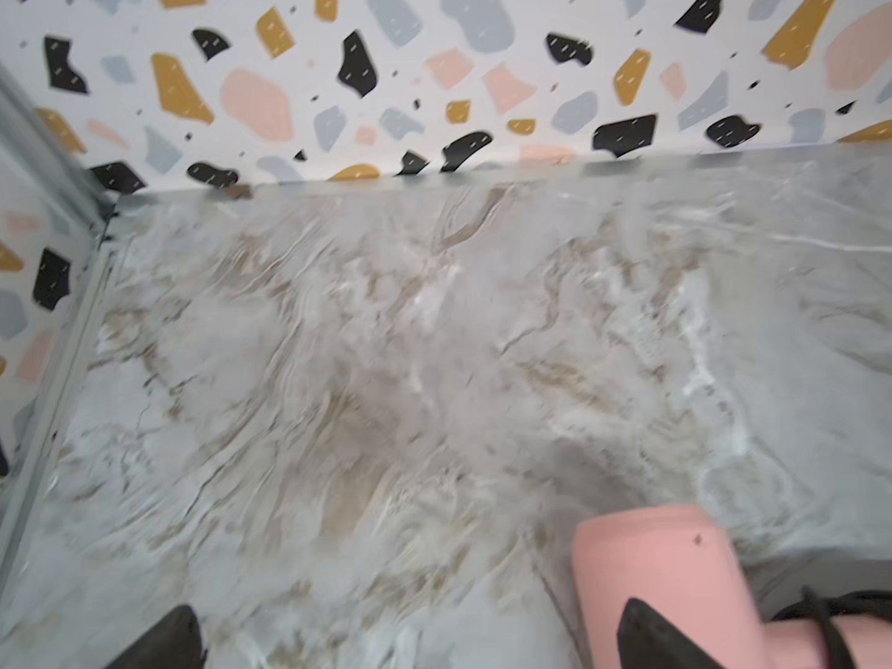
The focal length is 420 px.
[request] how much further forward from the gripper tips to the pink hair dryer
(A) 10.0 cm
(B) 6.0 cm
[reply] (B)
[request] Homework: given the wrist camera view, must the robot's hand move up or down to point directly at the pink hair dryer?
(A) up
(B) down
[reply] (B)
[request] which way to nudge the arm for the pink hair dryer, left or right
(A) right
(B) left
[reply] (A)
